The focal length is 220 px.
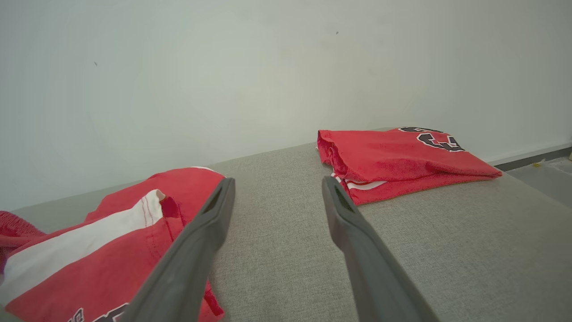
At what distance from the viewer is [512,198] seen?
9.44 inches

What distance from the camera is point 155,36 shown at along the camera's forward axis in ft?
1.59

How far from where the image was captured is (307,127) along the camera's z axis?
61.0cm

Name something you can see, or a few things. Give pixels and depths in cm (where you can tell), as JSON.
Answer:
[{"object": "jersey", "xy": [397, 152], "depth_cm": 30.4}, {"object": "garment", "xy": [103, 241]}]

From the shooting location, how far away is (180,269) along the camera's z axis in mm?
63

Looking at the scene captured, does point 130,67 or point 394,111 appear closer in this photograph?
point 130,67

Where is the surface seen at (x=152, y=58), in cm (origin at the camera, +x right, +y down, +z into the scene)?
(-30.1, -23.6, 50.1)

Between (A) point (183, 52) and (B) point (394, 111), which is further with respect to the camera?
(B) point (394, 111)

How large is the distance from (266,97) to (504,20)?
662 mm

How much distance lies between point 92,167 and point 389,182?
0.73 m

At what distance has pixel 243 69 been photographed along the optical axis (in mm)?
530

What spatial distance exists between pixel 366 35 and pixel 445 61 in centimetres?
23.9

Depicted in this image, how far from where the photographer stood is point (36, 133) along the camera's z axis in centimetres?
54.1

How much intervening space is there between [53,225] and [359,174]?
479mm

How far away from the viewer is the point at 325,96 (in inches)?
22.79

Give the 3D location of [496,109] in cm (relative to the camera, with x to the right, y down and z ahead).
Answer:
(65.7, -15.7, 64.8)

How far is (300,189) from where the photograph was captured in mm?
308

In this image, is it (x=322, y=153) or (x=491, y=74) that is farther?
(x=491, y=74)
